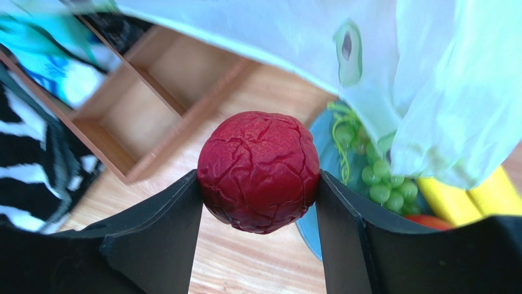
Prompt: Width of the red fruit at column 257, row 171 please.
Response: 5.8 cm

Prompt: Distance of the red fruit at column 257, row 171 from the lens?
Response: 11.3 cm

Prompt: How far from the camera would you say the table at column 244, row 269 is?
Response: 30.6 cm

